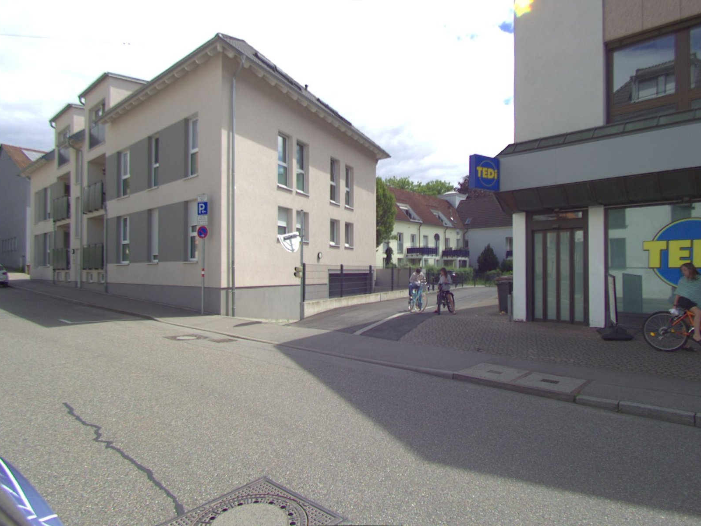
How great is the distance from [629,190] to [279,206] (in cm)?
1199

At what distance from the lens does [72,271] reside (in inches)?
973

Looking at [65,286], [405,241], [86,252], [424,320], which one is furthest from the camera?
[405,241]

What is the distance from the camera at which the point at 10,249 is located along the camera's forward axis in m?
47.1

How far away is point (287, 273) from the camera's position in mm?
17371

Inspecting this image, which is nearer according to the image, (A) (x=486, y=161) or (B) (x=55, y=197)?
(A) (x=486, y=161)

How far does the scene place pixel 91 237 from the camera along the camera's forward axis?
23312 mm

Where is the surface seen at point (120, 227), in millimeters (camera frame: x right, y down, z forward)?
(-10537, -1570, 20304)

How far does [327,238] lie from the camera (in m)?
20.4

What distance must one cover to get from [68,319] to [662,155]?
15467mm

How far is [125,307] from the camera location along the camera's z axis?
52.3ft

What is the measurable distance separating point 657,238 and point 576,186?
1836 millimetres

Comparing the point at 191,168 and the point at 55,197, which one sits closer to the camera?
the point at 191,168

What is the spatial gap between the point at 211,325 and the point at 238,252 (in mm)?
3312

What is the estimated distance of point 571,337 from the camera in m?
8.35

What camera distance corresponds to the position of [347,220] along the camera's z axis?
22.4 metres

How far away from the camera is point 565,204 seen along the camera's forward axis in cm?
901

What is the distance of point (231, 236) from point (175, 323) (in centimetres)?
322

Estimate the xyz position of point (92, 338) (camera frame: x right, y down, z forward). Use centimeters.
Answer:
(-563, 160, 968)

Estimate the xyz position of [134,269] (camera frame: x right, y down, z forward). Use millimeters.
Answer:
(-9125, 275, 18678)

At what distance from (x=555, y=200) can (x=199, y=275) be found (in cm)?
1117

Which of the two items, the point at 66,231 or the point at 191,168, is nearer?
the point at 191,168

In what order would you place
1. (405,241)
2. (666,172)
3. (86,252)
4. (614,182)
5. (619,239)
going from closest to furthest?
(666,172)
(614,182)
(619,239)
(86,252)
(405,241)
